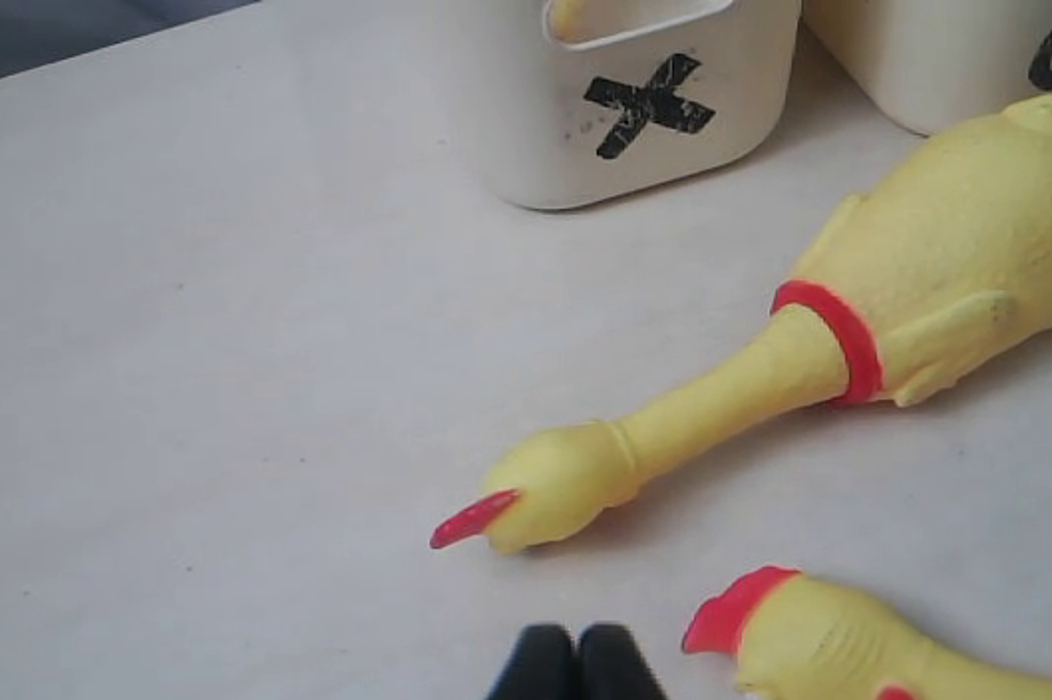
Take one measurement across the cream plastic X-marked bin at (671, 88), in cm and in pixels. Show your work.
Actual size ≈ 15.4 cm
Opposite edges: (446, 104), (782, 104)
Size in the image = 782 − 446 = 336 px
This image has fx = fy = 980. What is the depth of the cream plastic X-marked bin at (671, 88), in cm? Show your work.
Depth = focal length × actual size / size in the image = 980 × 15.4 / 336 = 44.9 cm
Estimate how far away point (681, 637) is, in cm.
34.8
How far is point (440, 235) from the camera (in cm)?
46.8
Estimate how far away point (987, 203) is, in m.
0.346
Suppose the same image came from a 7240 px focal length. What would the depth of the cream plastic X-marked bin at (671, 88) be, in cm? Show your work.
Depth = focal length × actual size / size in the image = 7240 × 15.4 / 336 = 331.8 cm
